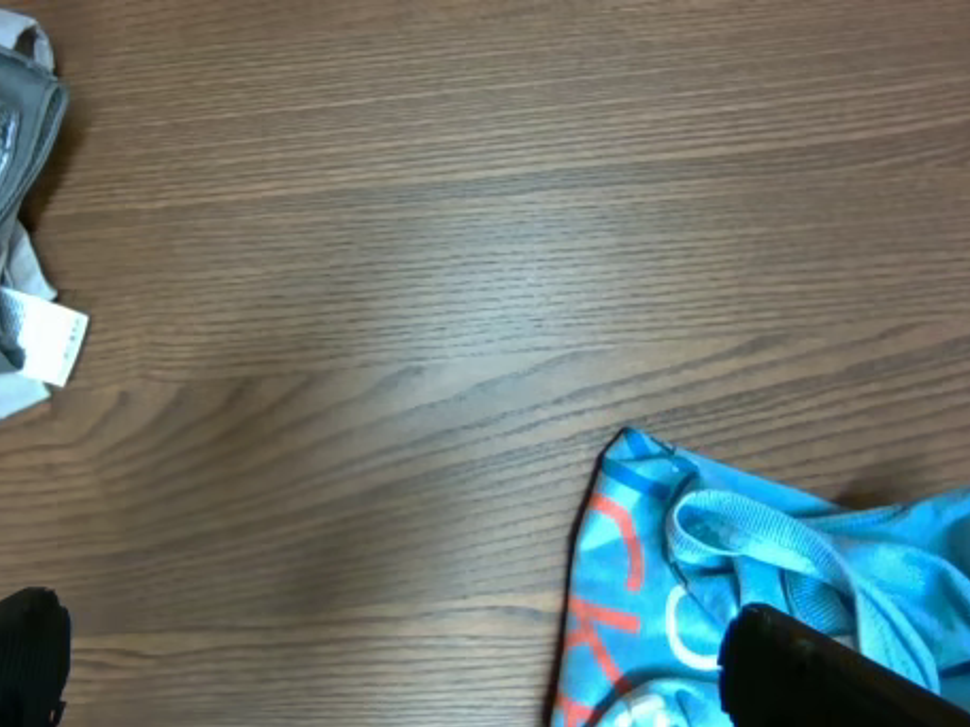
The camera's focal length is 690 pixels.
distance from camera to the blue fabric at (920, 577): 28.4cm
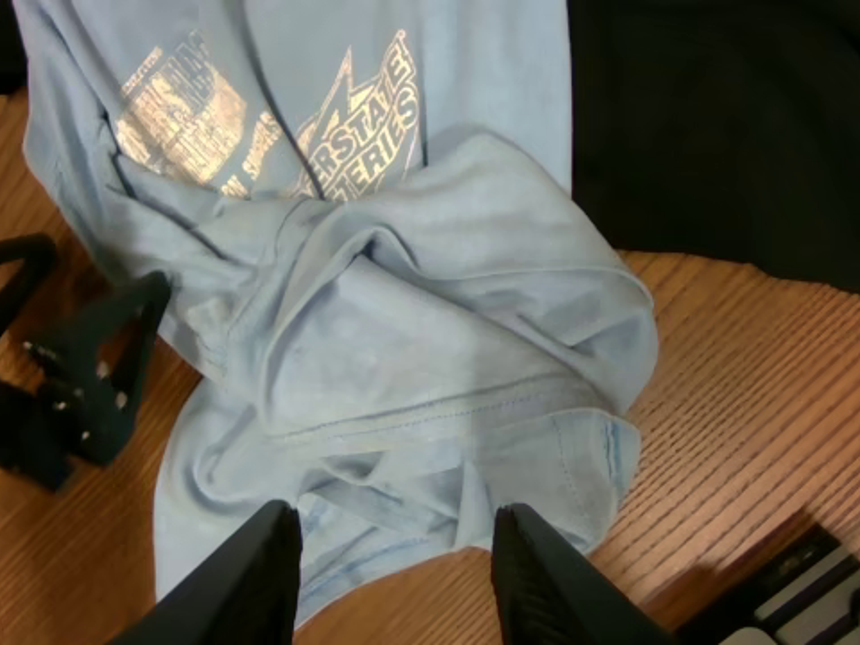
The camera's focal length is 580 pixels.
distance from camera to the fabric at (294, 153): 27.5cm
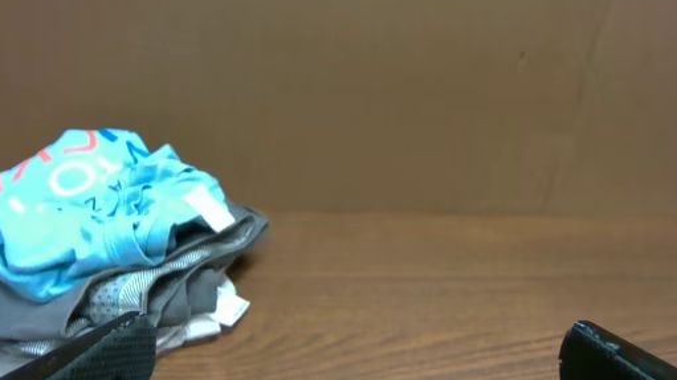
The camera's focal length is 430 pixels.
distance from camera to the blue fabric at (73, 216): 35.2cm
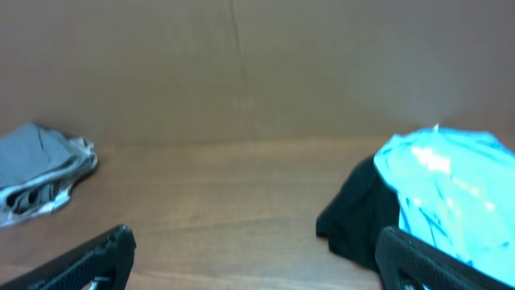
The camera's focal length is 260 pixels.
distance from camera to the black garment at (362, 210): 48.0cm
